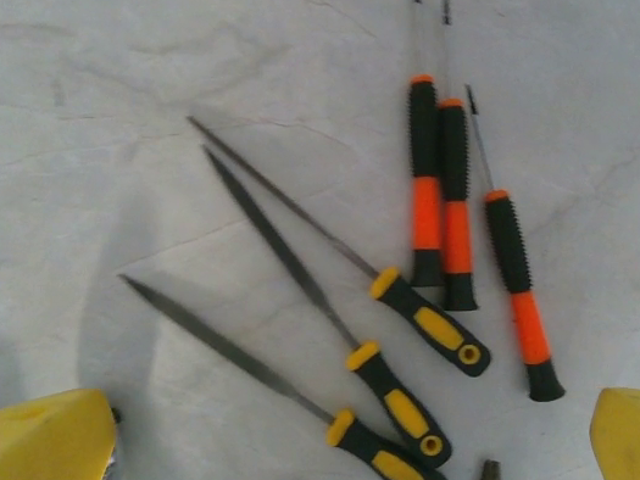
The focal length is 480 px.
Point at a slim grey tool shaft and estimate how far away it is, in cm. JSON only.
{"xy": [168, 306], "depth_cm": 21.3}
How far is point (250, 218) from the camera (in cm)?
21.6
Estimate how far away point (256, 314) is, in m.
0.21
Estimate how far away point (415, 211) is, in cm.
21.3
